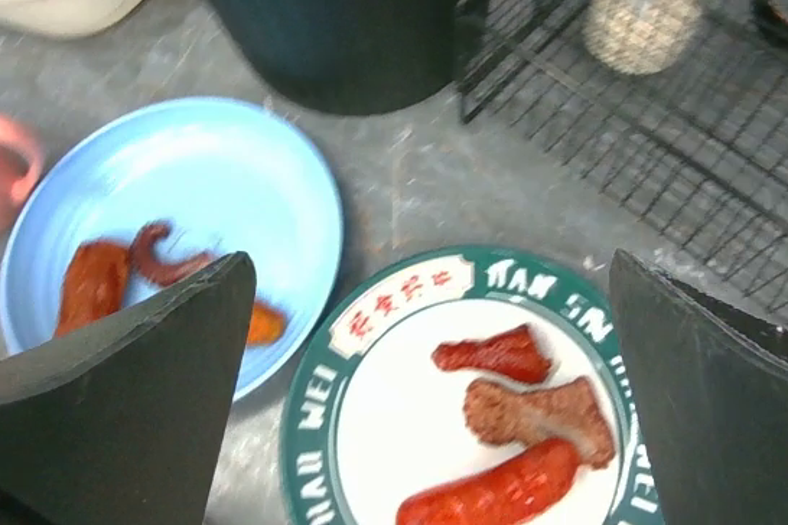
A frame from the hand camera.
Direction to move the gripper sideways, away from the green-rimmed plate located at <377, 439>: right.
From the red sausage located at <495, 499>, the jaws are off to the left as seen in the photo.
